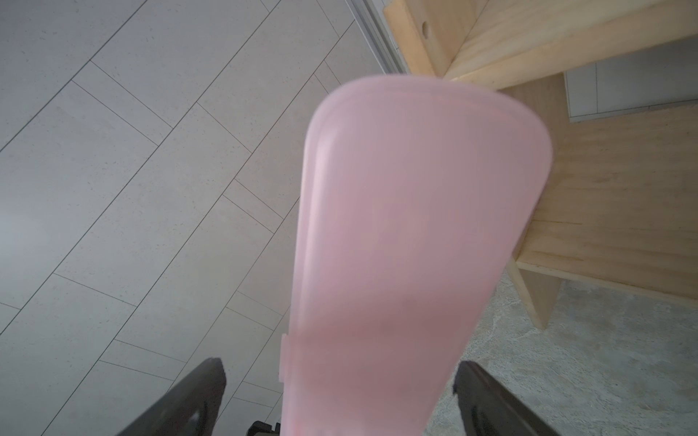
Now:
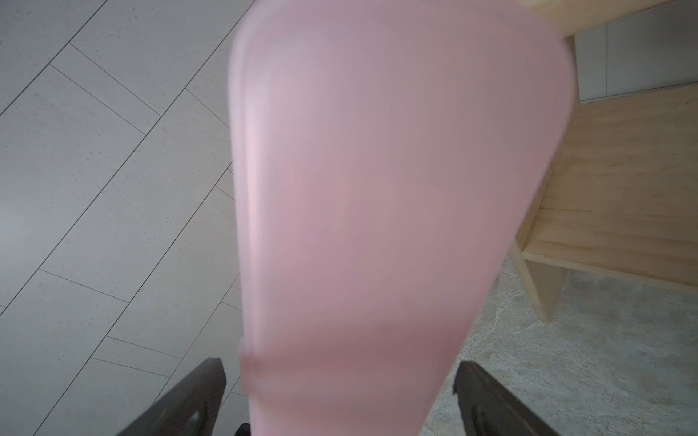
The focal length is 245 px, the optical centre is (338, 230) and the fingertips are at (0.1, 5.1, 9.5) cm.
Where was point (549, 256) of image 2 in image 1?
[541, 266]
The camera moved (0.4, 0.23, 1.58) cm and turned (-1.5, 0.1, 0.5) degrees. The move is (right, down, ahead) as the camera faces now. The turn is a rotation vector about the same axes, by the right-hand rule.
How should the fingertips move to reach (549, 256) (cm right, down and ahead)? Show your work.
In image 1: (541, 266)
Lens distortion: small
Without the rotation = (541, 266) rotated by (1.5, -0.1, -0.5) degrees = (540, 258)
Disparity in x = 540 − 549 = -9 px, too small to triangulate
Depth by eye ≈ 25.2 cm
Right of the camera ≈ 21.8 cm
Down from the camera ≈ 2.4 cm
Offset = (right, down, depth) − fingertips = (21.8, 2.4, 25.2) − (0.1, 5.1, 9.5) = (21.7, -2.7, 15.7) cm
Would the fingertips close on that exact spot? no
